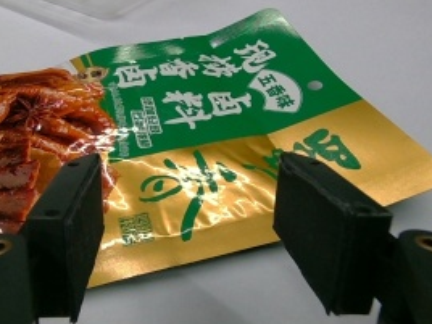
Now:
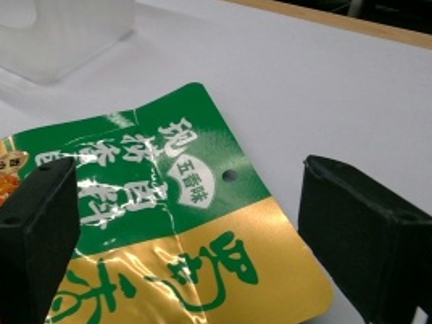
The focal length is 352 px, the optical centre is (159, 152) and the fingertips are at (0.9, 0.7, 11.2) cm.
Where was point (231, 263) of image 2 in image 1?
[329, 154]
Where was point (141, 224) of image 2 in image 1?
[229, 126]
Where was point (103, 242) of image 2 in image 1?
[196, 138]
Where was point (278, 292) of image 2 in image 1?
[385, 173]
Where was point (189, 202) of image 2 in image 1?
[276, 107]
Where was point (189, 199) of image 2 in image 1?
[275, 105]
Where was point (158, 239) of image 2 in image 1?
[250, 137]
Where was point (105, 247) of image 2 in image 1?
[198, 142]
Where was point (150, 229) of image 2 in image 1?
[240, 129]
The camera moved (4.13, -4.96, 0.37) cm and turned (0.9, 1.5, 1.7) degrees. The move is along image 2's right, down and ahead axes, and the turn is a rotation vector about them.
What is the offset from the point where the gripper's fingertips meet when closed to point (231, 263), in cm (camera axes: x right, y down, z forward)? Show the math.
In image 1: (329, 154)
Lens distortion: small
With the camera's turn undone = (329, 154) rotated by (-0.9, -1.5, -1.7) degrees = (318, 155)
Disparity in y = 155 − 263 = -108 px
Pixels from centre = 155 − 152 = 3 px
Depth = (focal length × move down − pixels from centre × move ahead) / disparity = (352 × (-4.96) − 3 × 0.37) / (-108) = (-1745.92 − 1.11) / (-108) = -1747.03 / (-108) = 16.2 cm
Right of the camera = (x − centre x) × depth / focal length = (231 − 159) × 16.2 / 352 = 3.3 cm
Down from the camera = (y − centre y) × depth / focal length = (263 − 152) × 16.2 / 352 = 5.1 cm
Offset = (right, down, depth) − fingertips = (3.3, 5.1, 16.2) − (0.9, 0.7, 11.2) = (2.4, 4.4, 5.0) cm
Between the fingers? no
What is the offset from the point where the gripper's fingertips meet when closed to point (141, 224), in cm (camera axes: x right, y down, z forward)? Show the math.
In image 1: (229, 126)
Lens distortion: small
With the camera's turn undone = (229, 126) rotated by (-0.9, -1.5, -1.7) degrees = (219, 130)
Disparity in y = 130 − 224 = -94 px
Pixels from centre = 130 − 152 = -22 px
Depth = (focal length × move down − pixels from centre × move ahead) / disparity = (352 × (-4.96) − (-22) × 0.37) / (-94) = (-1745.92 − (-8.14)) / (-94) = -1737.78 / (-94) = 18.5 cm
Right of the camera = (x − centre x) × depth / focal length = (141 − 159) × 18.5 / 352 = -0.9 cm
Down from the camera = (y − centre y) × depth / focal length = (224 − 152) × 18.5 / 352 = 3.8 cm
Offset = (right, down, depth) − fingertips = (-0.9, 3.8, 18.5) − (0.9, 0.7, 11.2) = (-1.8, 3.1, 7.3) cm
Between the fingers? no
